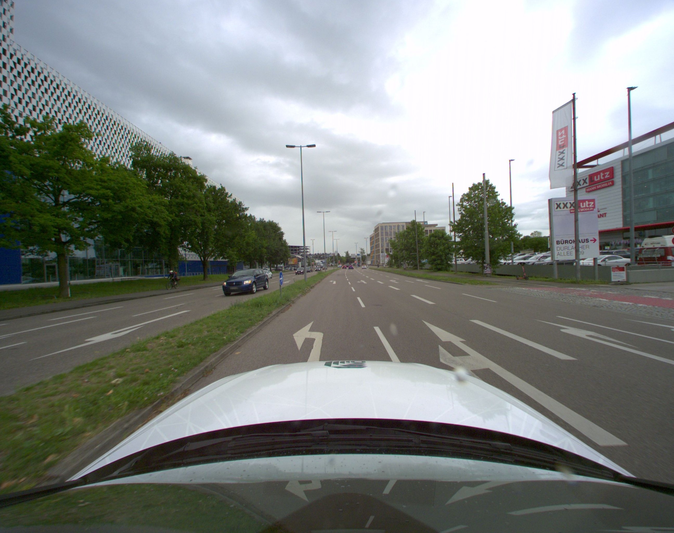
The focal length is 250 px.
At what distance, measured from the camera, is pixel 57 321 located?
29.6 feet

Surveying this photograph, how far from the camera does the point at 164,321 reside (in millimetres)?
7428

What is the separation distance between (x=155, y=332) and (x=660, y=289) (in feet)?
64.5

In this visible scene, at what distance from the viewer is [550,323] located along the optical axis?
653cm

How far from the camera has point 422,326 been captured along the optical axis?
20.6 feet

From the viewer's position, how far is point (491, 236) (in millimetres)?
28530

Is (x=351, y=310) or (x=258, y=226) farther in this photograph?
(x=258, y=226)

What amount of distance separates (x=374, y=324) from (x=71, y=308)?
55.5 ft

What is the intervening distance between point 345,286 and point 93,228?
18851 mm

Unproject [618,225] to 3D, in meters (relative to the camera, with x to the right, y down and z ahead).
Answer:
(73.04, -10.35, 66.57)

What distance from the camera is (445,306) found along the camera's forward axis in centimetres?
926

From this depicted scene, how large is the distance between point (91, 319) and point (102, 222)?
529 inches

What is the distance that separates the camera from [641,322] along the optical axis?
6721 millimetres

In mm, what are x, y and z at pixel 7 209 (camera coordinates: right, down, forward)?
(-18257, -2997, 13768)

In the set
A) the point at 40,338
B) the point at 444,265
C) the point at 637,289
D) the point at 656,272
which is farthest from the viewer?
the point at 444,265

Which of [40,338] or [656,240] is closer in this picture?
[40,338]

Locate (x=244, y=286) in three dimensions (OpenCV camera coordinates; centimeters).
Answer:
(-570, 128, 1484)

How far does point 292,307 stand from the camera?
368 inches

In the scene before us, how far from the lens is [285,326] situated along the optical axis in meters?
6.34

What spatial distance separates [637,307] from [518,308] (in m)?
4.02

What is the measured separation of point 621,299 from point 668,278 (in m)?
8.11

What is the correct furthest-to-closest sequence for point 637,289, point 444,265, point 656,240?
point 444,265
point 656,240
point 637,289

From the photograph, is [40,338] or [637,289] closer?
[40,338]
